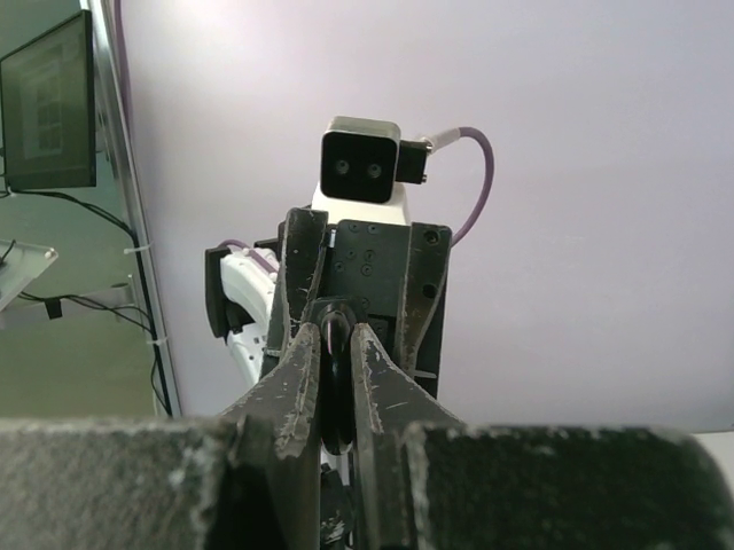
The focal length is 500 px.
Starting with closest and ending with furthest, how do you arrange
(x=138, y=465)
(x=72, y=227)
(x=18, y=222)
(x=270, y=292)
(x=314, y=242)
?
(x=138, y=465) < (x=314, y=242) < (x=270, y=292) < (x=72, y=227) < (x=18, y=222)

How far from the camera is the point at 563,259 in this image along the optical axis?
823 millimetres

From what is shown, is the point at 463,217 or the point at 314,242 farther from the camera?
the point at 463,217

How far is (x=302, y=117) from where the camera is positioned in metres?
0.74

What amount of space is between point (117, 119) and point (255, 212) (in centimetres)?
23.6

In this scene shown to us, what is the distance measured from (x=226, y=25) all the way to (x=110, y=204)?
31.7 centimetres

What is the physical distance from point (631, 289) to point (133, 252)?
81.0 centimetres

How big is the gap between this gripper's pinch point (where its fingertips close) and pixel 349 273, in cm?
10.7

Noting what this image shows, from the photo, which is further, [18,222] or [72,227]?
[18,222]

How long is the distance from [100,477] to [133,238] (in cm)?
79.2

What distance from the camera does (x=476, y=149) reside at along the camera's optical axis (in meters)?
0.77

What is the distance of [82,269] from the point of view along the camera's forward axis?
0.76m

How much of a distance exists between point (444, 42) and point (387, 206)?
54.5 centimetres

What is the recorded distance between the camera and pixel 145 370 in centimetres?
81.5

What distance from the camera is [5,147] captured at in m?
0.72

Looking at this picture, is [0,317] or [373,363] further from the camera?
[0,317]

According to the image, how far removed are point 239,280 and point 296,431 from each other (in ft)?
1.54

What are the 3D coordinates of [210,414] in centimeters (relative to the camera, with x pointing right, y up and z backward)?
(-27.5, -24.4, -84.9)

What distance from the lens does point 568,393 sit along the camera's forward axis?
88.8 cm

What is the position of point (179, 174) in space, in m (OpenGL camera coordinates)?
(-0.290, 0.155, -0.745)

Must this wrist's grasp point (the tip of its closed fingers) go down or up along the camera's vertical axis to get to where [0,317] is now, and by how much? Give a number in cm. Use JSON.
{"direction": "down", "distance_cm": 4.4}

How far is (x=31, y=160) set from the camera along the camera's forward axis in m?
0.67

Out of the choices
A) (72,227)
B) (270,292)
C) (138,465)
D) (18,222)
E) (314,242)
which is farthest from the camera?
(18,222)

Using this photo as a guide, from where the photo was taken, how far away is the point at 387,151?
10.40 inches

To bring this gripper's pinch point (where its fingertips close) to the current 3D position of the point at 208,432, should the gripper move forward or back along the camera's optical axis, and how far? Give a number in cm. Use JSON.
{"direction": "back", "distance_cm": 11.3}

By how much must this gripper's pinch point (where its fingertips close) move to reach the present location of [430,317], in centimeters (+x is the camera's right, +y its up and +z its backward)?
(3.8, -0.2, -8.0)

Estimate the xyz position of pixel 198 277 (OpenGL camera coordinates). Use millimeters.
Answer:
(-273, -5, -787)
